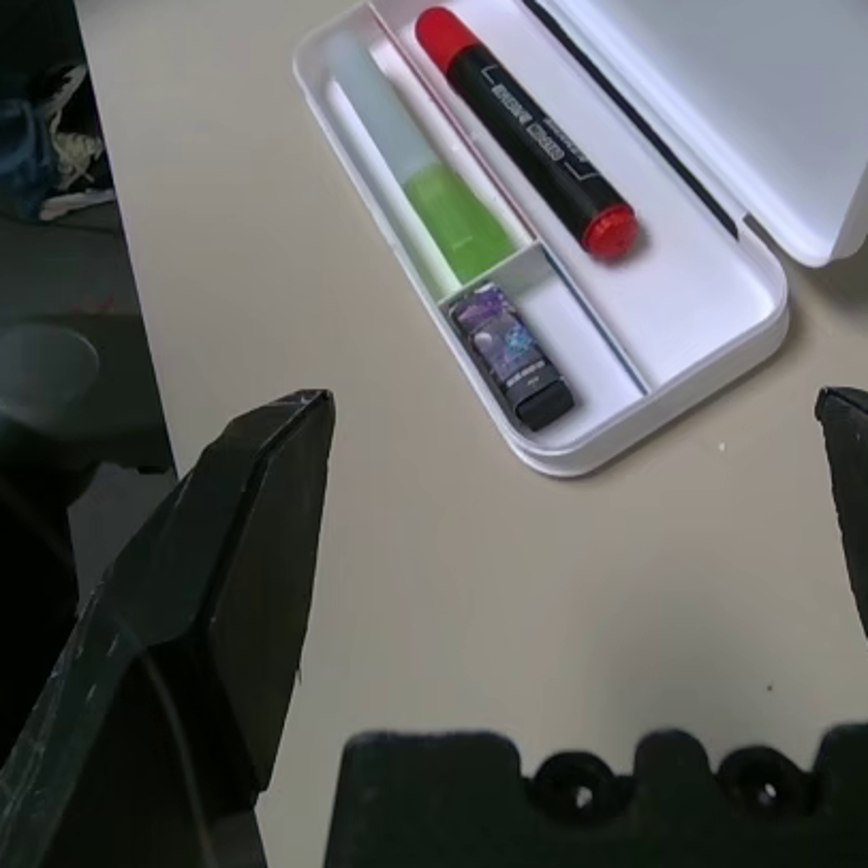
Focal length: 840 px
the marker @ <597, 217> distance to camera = 0.24 m
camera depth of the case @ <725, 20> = 0.21 m
